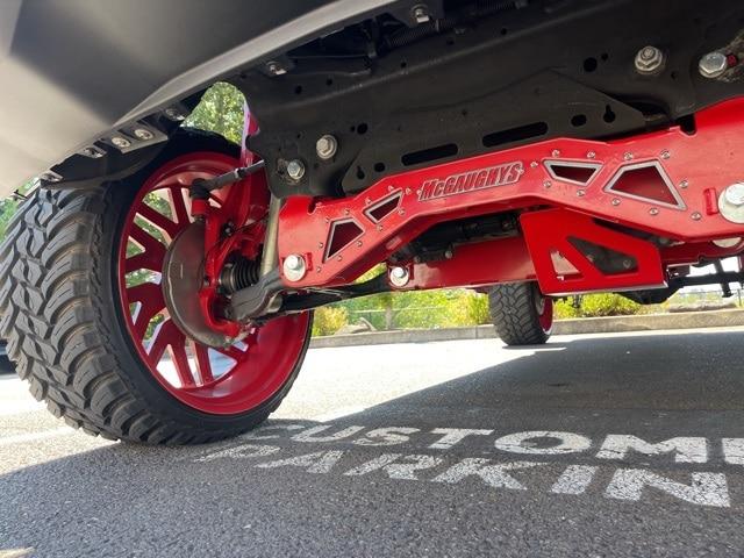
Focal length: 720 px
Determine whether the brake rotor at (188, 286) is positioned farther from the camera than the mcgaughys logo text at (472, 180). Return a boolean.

true

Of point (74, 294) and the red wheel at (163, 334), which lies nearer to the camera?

I'd say point (74, 294).

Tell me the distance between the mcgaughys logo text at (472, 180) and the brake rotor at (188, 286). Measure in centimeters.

About 86.2cm apart.

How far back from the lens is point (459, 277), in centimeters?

Depth: 210.0cm.

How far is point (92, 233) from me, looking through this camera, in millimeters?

It's roughly 1762mm from the lens.

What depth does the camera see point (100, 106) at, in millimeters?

Roughly 1360mm from the viewpoint.

